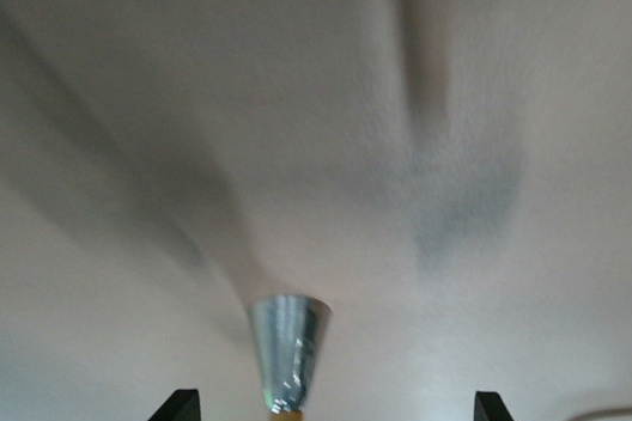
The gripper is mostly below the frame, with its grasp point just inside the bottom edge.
Expressed in the hand's own frame, the displacement to the metal double-cone jigger is 2.6 cm left, 2.2 cm up and 4.8 cm forward.
